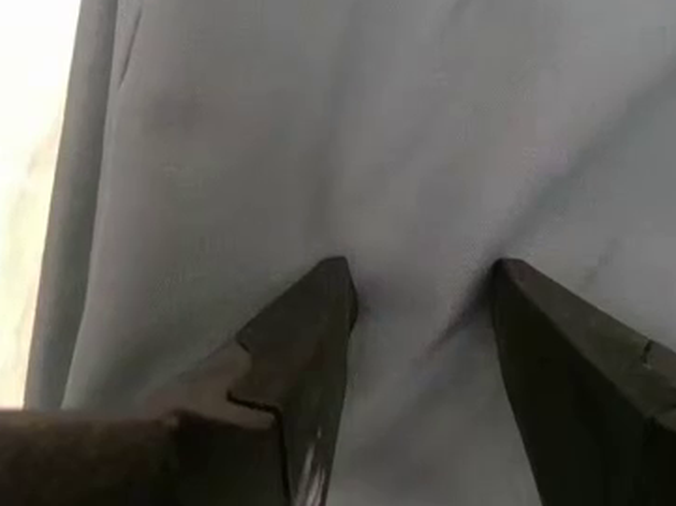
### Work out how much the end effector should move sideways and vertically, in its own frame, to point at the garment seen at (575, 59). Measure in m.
0.027 to the right / 0.040 up

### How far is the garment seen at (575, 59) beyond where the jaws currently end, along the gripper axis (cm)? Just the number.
0.9

